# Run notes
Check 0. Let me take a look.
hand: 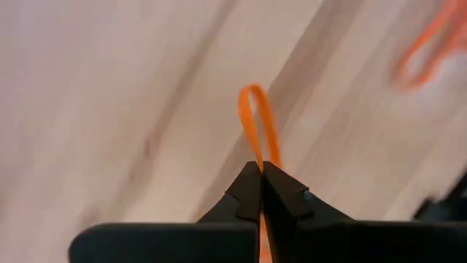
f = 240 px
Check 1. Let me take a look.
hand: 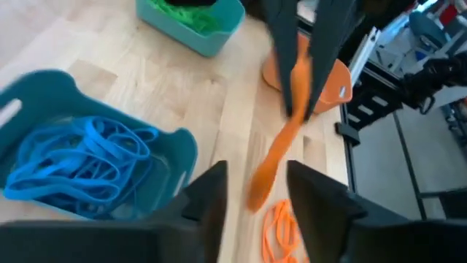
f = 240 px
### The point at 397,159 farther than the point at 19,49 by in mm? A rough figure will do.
About 1795 mm

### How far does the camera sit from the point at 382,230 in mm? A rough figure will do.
About 48 mm

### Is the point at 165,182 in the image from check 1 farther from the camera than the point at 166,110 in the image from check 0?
Yes

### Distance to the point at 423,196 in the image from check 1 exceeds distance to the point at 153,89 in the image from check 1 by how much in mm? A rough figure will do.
About 1654 mm

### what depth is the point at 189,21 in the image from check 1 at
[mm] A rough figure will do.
About 364 mm

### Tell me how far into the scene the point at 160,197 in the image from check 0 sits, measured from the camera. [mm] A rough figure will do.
About 145 mm

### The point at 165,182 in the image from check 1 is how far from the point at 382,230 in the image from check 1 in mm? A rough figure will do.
About 230 mm

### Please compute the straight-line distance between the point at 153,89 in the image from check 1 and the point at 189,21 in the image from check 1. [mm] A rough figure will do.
About 136 mm

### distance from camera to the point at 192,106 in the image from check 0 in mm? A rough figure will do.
About 135 mm

